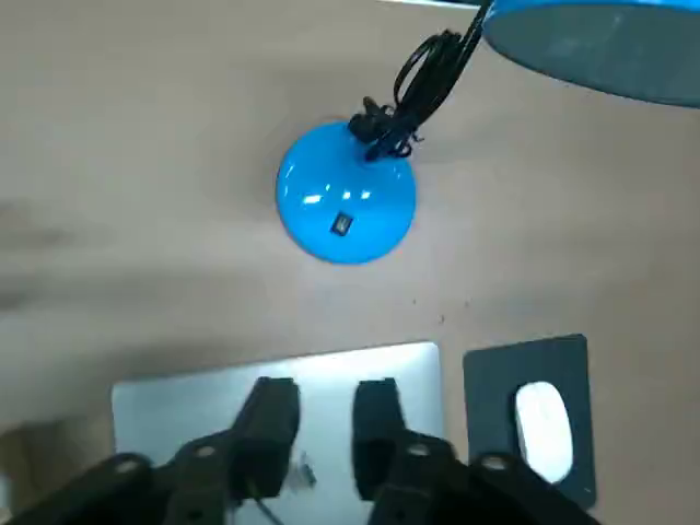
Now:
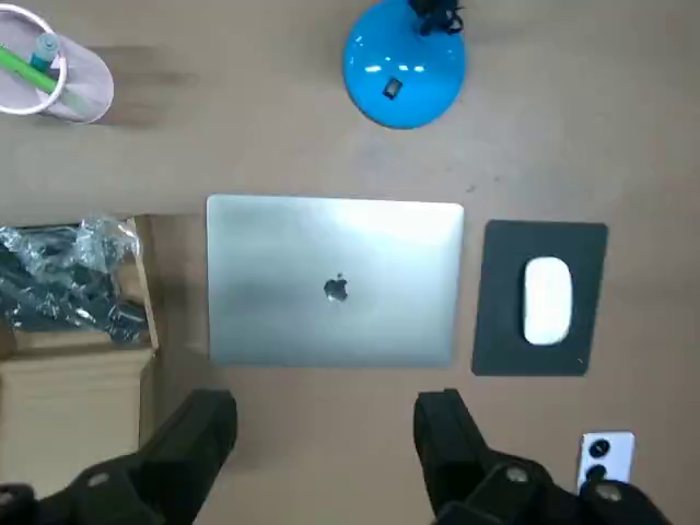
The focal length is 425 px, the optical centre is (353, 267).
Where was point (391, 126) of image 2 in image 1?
[342, 262]
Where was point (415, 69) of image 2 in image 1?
[361, 197]
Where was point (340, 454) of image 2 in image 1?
out of view
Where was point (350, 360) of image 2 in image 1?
out of view
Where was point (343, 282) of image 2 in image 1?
[308, 462]
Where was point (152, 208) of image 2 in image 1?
[26, 414]
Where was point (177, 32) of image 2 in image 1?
[54, 178]
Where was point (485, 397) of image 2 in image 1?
out of view
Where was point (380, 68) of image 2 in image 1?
[320, 198]
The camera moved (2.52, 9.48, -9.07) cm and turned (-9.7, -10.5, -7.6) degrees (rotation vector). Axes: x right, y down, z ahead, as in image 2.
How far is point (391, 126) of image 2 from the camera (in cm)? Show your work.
In image 1: (342, 262)
Lens distortion: small
With the camera's turn undone = (342, 262) rotated by (9.7, 10.5, 7.6) degrees = (427, 193)
Parallax in y = 193 - 126 = 67 px
Pixels from centre = 193 - 267 = -74 px
Depth = (focal length * move down - pixels from centre * move ahead) / parallax = (425 * 9.48 - (-74) * (-9.07)) / 67 = (4029 - 671.18) / 67 = 3357.82 / 67 = 50.1 cm
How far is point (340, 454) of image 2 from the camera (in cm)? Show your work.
In image 1: out of view, so can't triangulate
Estimated depth ~ 57.4 cm
